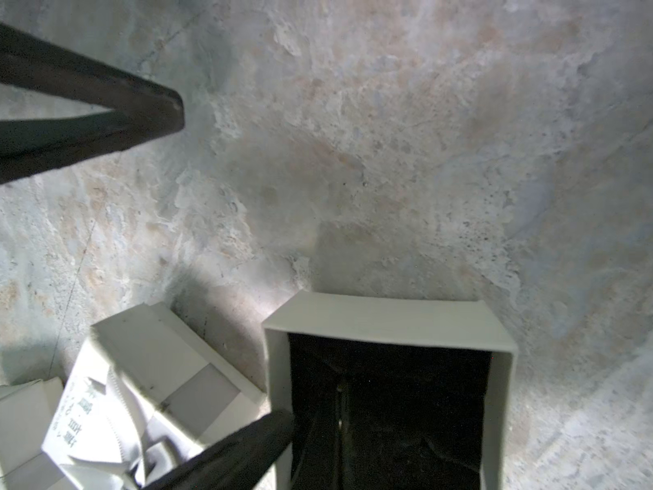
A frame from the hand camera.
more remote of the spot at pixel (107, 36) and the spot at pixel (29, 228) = spot at pixel (29, 228)
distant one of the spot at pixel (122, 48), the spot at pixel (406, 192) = spot at pixel (122, 48)
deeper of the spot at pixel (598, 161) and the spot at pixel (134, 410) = spot at pixel (134, 410)
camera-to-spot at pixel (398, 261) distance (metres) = 0.11
